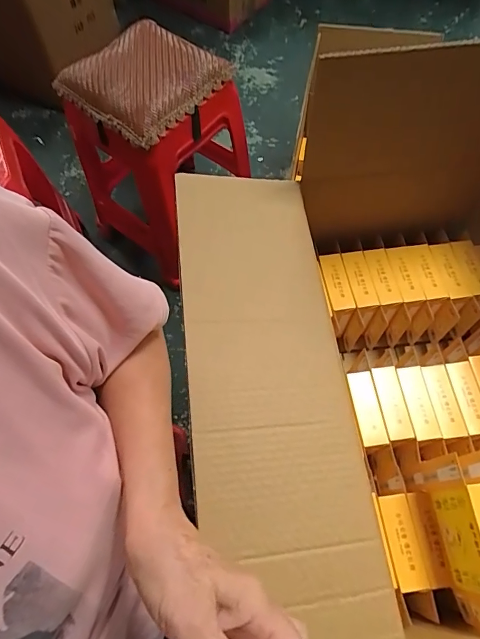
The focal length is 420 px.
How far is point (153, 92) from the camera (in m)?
0.953
